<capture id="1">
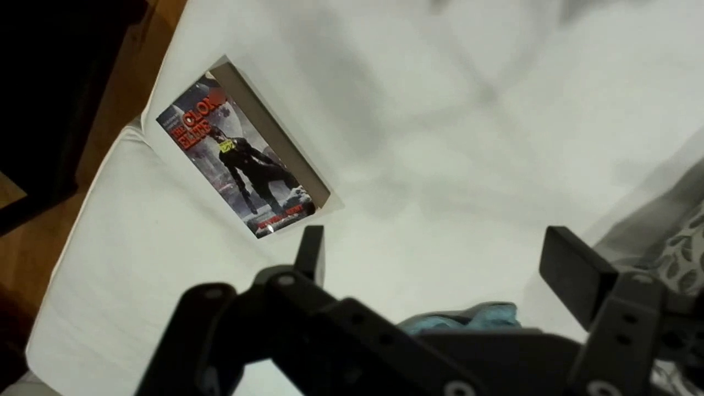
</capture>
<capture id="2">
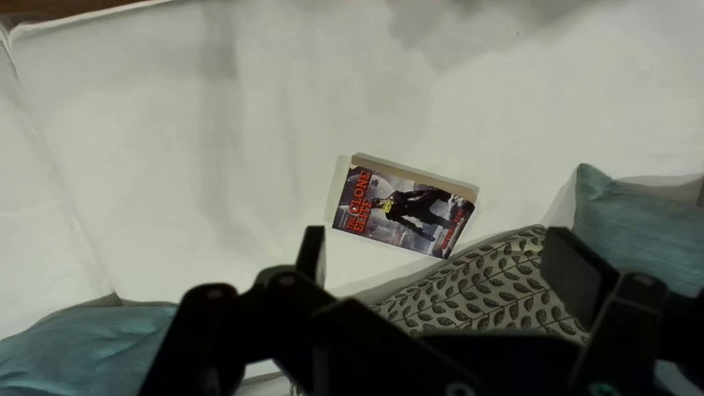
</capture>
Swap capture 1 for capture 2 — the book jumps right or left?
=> Right.
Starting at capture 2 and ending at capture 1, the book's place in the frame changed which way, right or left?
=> Left.
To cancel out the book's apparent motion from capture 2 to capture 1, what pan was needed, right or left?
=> Left.
